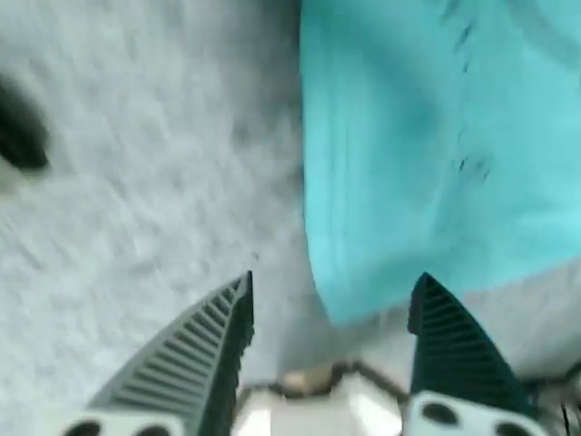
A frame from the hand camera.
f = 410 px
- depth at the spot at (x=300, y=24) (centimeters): 11.6
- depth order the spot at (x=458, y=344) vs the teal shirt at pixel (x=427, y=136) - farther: teal shirt at pixel (x=427, y=136)
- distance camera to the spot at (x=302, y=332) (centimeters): 20.4
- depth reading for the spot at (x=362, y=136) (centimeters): 14.3
